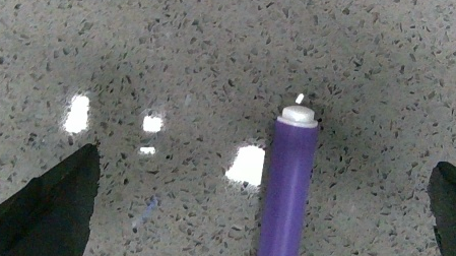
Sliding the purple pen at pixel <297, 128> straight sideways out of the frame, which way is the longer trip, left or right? left
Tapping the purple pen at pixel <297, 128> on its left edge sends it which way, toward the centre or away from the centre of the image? away from the centre
